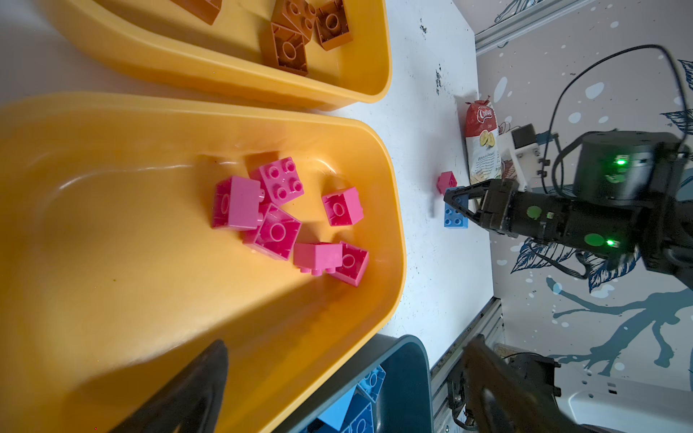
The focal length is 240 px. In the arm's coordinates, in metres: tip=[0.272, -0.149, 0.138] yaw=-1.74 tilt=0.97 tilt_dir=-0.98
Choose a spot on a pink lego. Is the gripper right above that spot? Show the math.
Pink lego: pixel (343, 205)
Going straight down, the gripper lands at: (224, 303)
Offset right in the image ≈ 0.097 m
Offset up in the image ≈ 0.075 m
Image right, in the arm's axes = (cos(yaw), sin(yaw)) = (cos(-1.74), sin(-1.74)) = (-0.168, -0.986)
Image up, in the arm's axes = (-sin(yaw), cos(yaw)) = (0.986, -0.168)
Move = offset right · image right + offset up · image up = 0.097 · (-0.168, -0.986) + 0.075 · (0.986, -0.168) = (0.058, -0.108) m
Target = tip + move = (0.272, -0.149) + (0.058, -0.108) = (0.330, -0.257) m
Length of the move = √(0.058² + (-0.108)²) = 0.123 m
Lined up (within 0.02 m)? 0.123 ≥ 0.02, so no
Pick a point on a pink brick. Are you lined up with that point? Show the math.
Pink brick: pixel (316, 257)
Going straight down, the gripper lands at: (224, 303)
Offset right in the image ≈ 0.059 m
Offset up in the image ≈ 0.029 m
Image right, in the arm's axes = (cos(yaw), sin(yaw)) = (cos(-1.74), sin(-1.74)) = (-0.168, -0.986)
Image up, in the arm's axes = (-sin(yaw), cos(yaw)) = (0.986, -0.168)
Move = offset right · image right + offset up · image up = 0.059 · (-0.168, -0.986) + 0.029 · (0.986, -0.168) = (0.019, -0.063) m
Target = tip + move = (0.272, -0.149) + (0.019, -0.063) = (0.291, -0.212) m
Length of the move = √(0.019² + (-0.063)²) = 0.066 m
Lined up (within 0.02 m)? 0.066 ≥ 0.02, so no
